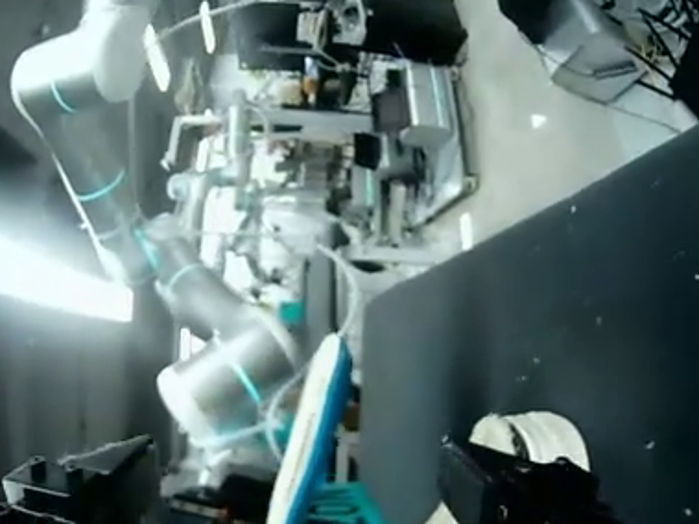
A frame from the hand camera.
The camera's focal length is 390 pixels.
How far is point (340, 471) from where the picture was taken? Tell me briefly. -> That's 1.36 m.
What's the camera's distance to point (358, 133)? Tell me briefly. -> Looks like 2.34 m.
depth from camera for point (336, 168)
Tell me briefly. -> Around 4.06 m.
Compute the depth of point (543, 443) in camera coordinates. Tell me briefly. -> It's roughly 0.18 m from the lens.
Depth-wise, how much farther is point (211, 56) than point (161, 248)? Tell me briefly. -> Point (211, 56) sits 4.48 m further back.
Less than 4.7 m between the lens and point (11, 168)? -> yes
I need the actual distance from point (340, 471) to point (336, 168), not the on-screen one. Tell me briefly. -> roughly 3.24 m
